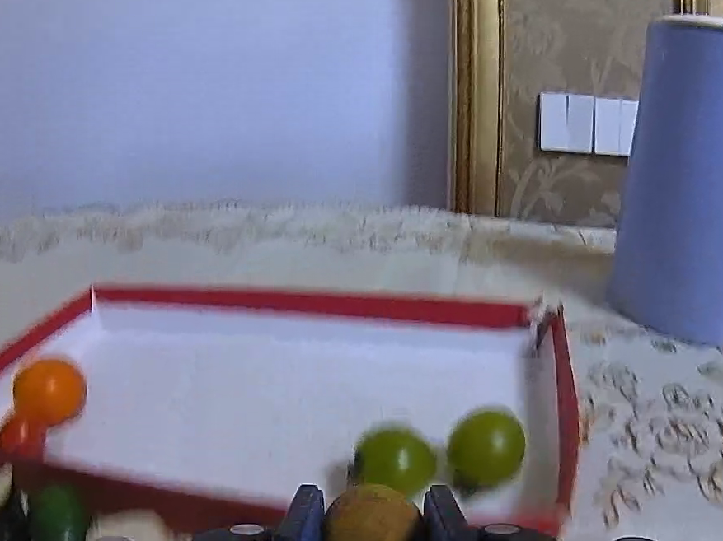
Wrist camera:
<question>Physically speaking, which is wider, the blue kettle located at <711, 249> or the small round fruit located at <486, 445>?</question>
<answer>blue kettle</answer>
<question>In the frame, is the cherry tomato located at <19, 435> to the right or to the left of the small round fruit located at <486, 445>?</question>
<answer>left</answer>
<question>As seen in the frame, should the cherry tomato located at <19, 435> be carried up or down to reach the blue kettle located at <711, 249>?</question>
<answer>up</answer>
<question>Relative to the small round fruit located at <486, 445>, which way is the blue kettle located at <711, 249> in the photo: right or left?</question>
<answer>right</answer>
